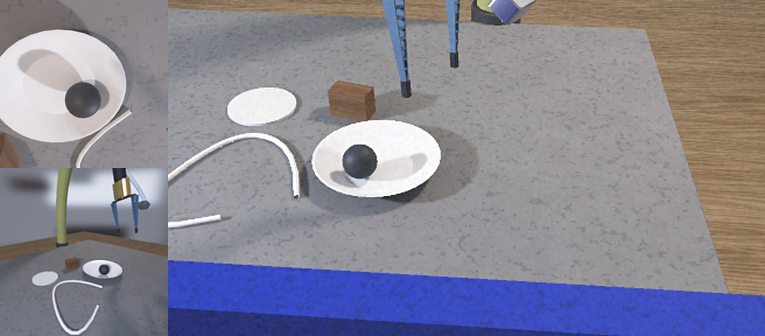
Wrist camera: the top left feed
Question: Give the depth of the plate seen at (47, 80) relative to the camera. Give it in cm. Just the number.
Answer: 28.8

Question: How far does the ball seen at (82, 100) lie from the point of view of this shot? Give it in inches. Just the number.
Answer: 10.2

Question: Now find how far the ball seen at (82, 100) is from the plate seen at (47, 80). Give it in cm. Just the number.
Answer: 5.6

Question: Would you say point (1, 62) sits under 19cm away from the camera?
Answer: Nope

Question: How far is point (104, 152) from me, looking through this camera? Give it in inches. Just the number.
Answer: 14.9

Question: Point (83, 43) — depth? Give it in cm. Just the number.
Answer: 25.5

